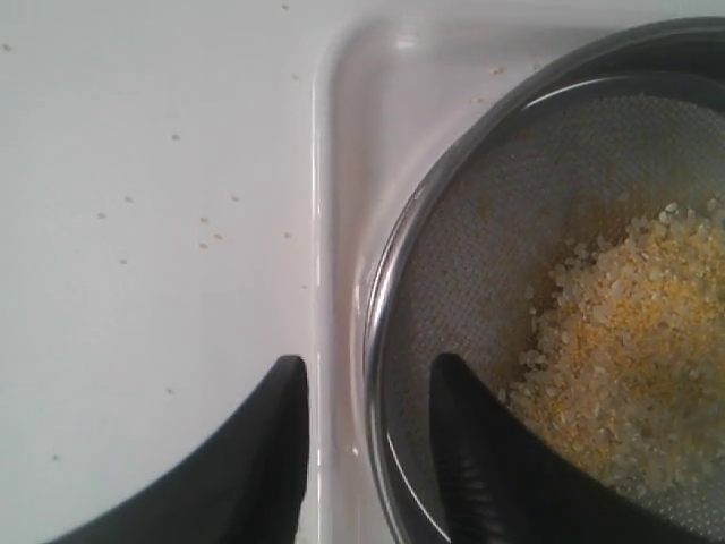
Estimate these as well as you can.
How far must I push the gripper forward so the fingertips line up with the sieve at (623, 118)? approx. 4.3 inches
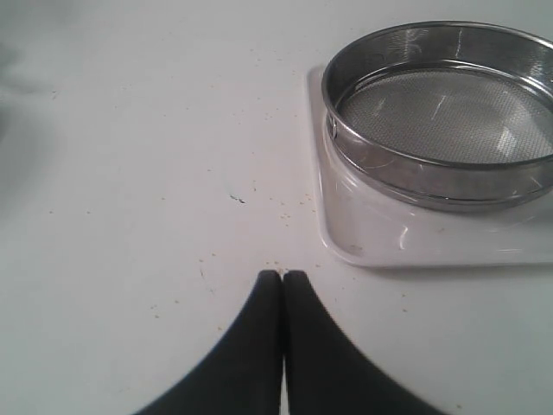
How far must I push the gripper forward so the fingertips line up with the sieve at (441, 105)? approx. 11.5 inches
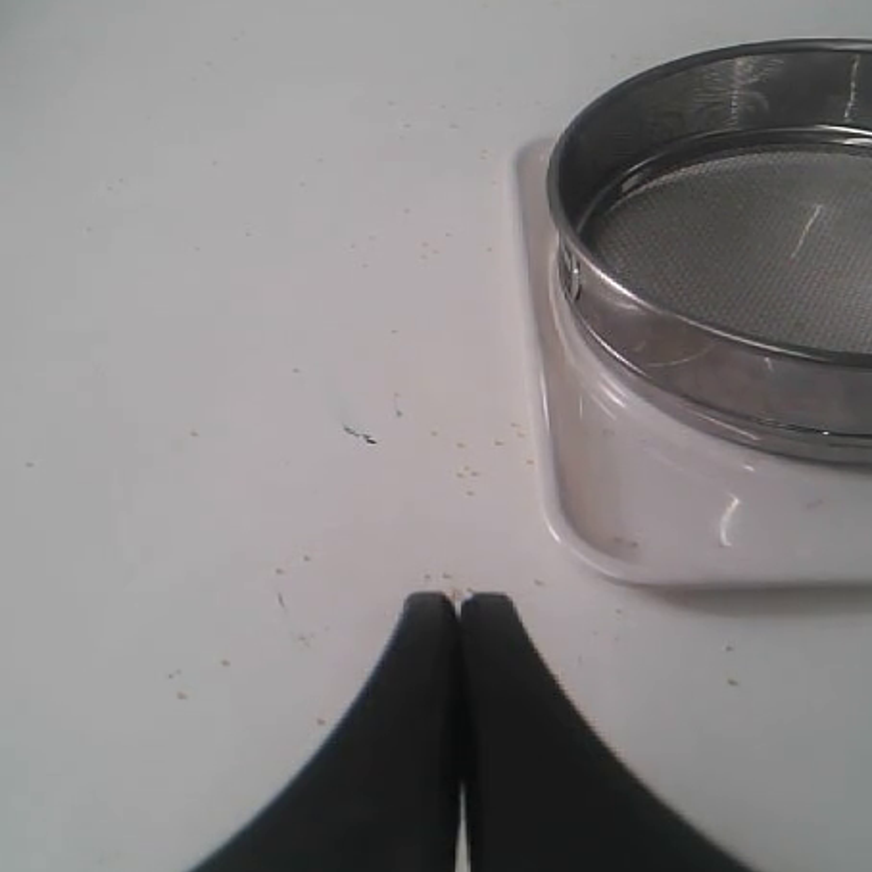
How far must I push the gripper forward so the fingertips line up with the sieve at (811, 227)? approx. 11.5 inches
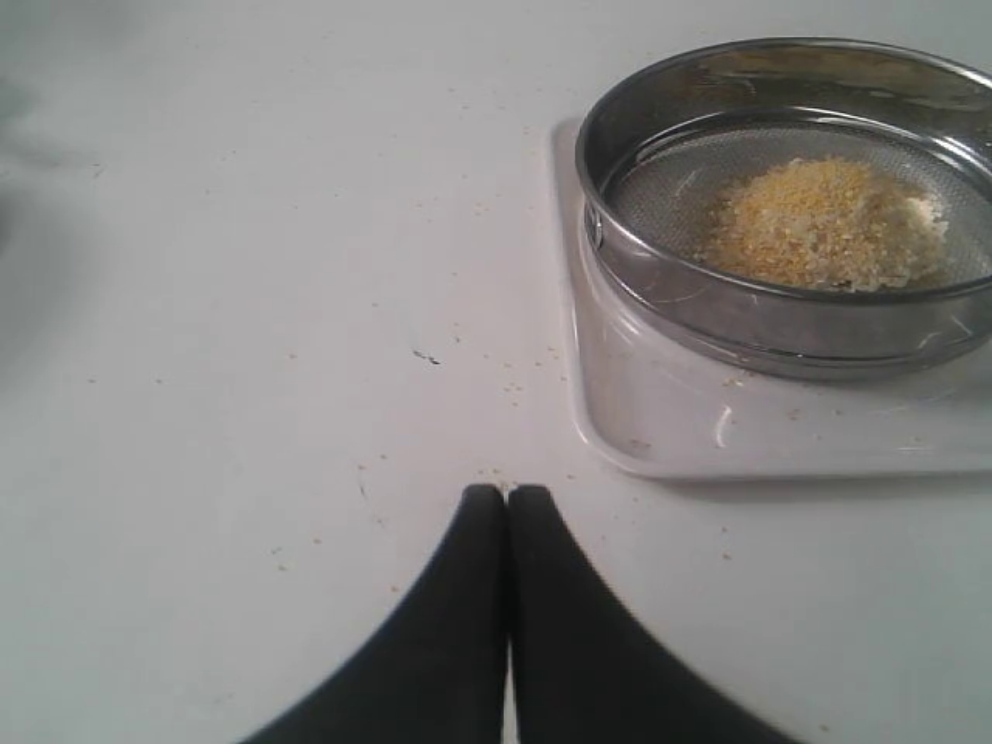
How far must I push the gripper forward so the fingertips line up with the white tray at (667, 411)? approx. 6.7 inches
